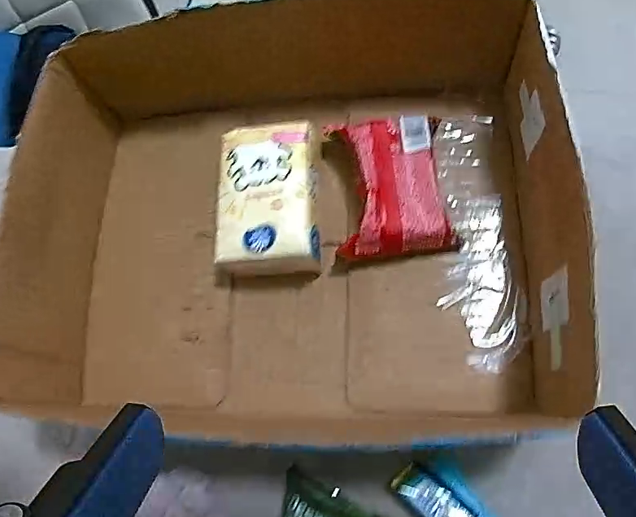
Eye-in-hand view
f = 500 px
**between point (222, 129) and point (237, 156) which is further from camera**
point (222, 129)

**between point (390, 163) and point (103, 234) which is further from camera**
point (103, 234)

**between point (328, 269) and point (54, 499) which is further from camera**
point (328, 269)

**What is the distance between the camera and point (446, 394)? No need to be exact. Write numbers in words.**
eleven inches

